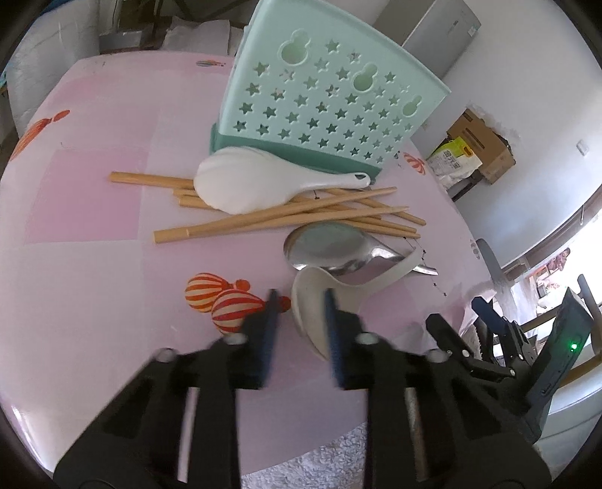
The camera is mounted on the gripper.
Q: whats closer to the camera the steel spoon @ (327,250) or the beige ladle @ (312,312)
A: I'd say the beige ladle.
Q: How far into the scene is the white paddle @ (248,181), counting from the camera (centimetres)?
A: 15.3 cm.
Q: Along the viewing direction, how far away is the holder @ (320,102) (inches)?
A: 6.3 in, roughly.
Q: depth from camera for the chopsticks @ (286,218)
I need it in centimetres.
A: It's roughly 16.5 cm from the lens.
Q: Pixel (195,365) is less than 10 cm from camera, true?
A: yes
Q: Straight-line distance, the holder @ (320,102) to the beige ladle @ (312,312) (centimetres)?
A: About 15.6 cm apart.
